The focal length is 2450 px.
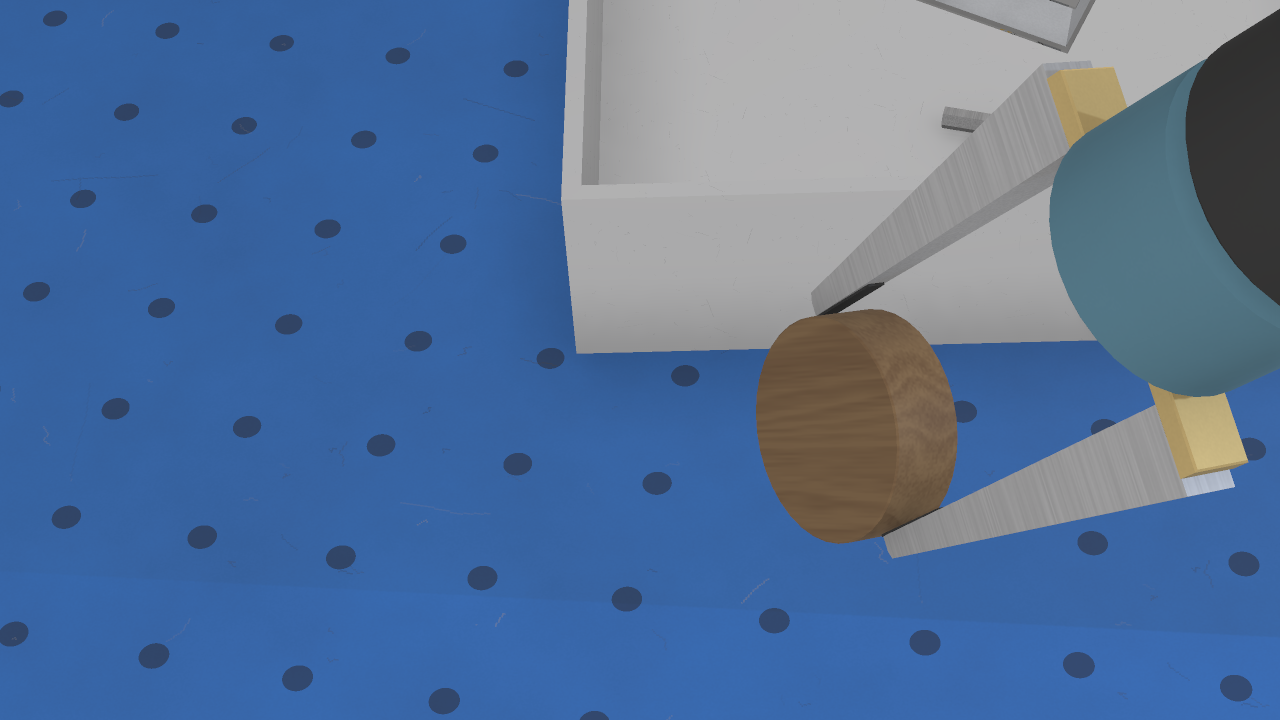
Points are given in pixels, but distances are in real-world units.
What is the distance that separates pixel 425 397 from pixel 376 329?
0.04 meters

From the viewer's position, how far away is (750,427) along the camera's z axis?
819 millimetres

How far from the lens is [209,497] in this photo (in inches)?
31.89

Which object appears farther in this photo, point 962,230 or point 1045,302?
point 1045,302

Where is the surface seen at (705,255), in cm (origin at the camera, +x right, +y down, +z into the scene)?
(2.2, -3.4, 80.7)

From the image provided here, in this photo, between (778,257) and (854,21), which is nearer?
(778,257)

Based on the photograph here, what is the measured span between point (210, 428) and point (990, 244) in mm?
269

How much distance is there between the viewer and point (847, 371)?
65.1cm

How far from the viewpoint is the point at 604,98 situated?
36.37 inches

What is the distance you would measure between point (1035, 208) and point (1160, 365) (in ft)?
0.83

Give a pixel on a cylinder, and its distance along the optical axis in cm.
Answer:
(855, 424), 65.0 cm

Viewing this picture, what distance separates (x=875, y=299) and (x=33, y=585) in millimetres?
292

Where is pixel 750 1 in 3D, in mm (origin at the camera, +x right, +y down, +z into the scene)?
(43, -140, 957)

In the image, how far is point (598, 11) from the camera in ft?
3.03

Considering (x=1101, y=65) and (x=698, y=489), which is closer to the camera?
(x=698, y=489)

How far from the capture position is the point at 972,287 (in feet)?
2.68

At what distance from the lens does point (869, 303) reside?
82.4 centimetres

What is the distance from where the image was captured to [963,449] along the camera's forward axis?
808 millimetres
